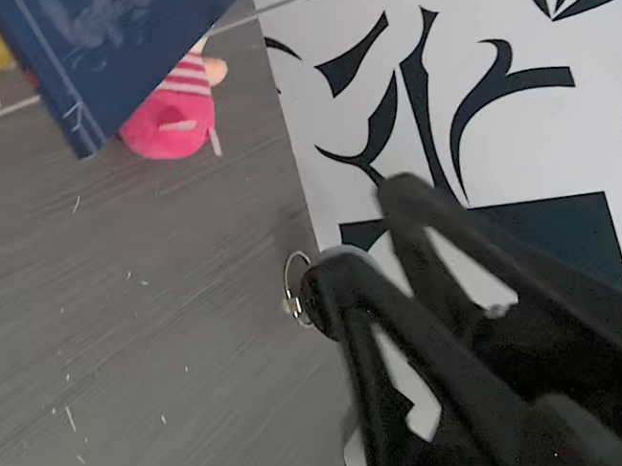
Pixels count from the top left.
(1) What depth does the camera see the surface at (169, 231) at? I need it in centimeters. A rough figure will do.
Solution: Roughly 56 cm from the viewpoint.
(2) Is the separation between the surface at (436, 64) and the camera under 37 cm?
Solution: no
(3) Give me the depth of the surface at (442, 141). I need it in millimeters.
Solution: Depth: 747 mm.
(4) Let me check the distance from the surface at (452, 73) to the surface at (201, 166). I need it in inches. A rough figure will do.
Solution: roughly 12 in
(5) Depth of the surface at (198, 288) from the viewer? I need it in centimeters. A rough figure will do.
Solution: Its depth is about 59 cm.
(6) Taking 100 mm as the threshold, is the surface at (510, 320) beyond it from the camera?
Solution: yes
